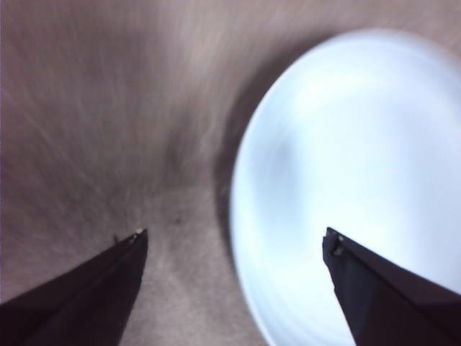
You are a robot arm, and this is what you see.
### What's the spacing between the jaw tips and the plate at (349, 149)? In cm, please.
10.8

